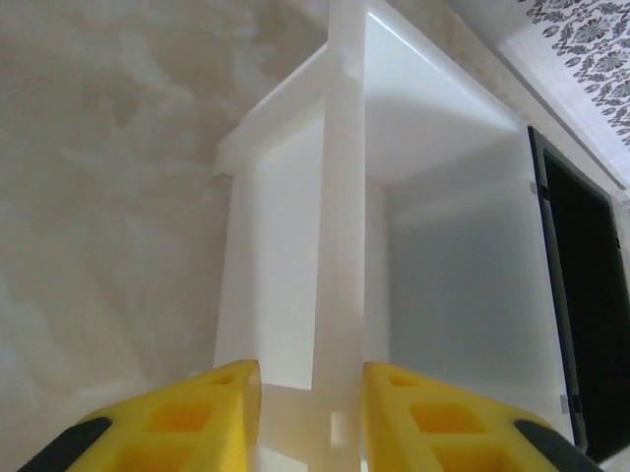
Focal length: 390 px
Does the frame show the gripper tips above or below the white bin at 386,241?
Below.
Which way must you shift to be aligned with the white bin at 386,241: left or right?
Right.
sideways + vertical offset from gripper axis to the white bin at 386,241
Right: 4.2 centimeters; down: 2.6 centimeters.
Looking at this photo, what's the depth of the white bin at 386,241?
22.0 centimeters.
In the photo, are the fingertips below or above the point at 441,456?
Above.
